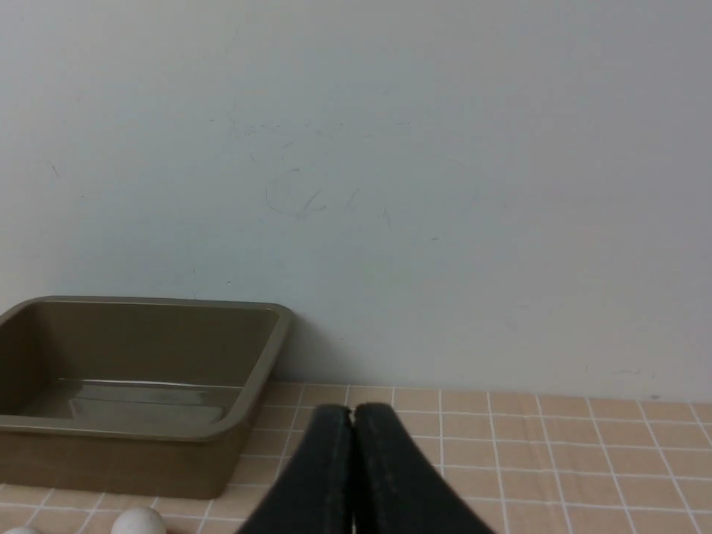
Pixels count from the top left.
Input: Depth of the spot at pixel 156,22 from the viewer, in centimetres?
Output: 60.0cm.
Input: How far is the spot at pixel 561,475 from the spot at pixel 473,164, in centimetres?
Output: 28.0cm.
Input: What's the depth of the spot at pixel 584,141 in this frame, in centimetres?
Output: 59.0cm.
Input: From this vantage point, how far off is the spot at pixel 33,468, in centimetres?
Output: 55.7cm.
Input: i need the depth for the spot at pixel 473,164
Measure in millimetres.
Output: 612mm.
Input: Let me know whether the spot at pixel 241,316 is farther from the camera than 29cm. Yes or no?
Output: Yes.
